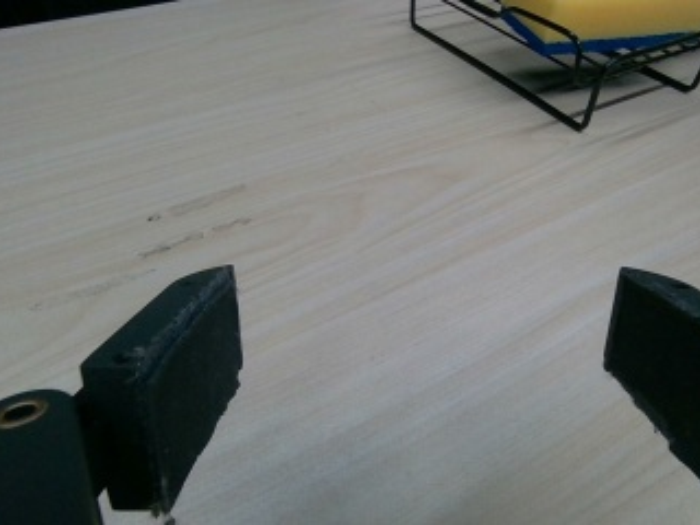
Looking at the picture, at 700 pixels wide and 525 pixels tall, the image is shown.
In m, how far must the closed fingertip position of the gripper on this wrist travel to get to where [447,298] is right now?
0.091

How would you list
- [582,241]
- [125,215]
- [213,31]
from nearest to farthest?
[582,241] < [125,215] < [213,31]

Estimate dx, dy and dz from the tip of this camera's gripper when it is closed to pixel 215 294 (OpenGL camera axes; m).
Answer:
(-0.042, 0.002, 0.025)

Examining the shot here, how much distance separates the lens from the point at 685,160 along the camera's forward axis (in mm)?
258

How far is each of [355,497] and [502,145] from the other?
0.690 ft

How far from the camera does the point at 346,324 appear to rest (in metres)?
0.194

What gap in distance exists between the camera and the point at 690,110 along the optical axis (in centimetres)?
29.5

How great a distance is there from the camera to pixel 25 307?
8.24 inches

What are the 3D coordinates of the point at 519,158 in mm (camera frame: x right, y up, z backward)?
(97, 60, -266)

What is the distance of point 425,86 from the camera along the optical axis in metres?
0.327

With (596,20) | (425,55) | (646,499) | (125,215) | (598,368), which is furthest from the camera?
(425,55)

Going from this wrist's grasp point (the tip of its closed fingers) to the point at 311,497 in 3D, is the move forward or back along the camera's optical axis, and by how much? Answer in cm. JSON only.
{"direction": "forward", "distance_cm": 3.7}

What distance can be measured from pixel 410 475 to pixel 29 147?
28.6 centimetres

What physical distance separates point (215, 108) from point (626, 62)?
0.270m

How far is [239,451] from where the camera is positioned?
16.1 cm

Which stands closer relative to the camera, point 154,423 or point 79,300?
point 154,423

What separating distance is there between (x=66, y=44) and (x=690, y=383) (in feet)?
1.534

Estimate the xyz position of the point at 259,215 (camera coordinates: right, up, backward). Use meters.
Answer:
(-0.045, 0.024, -0.242)

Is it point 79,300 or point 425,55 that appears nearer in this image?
point 79,300

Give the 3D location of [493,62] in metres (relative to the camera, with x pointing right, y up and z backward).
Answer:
(0.108, 0.151, -0.350)

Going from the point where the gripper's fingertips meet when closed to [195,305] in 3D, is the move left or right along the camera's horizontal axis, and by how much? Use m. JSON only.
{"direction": "left", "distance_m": 0.043}

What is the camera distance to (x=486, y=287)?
20.3 cm

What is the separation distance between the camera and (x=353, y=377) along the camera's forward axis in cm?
17.8

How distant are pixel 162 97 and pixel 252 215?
0.146m

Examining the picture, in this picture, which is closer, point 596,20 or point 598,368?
point 598,368

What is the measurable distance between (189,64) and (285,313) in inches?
9.88

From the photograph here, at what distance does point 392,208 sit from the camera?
0.241 meters
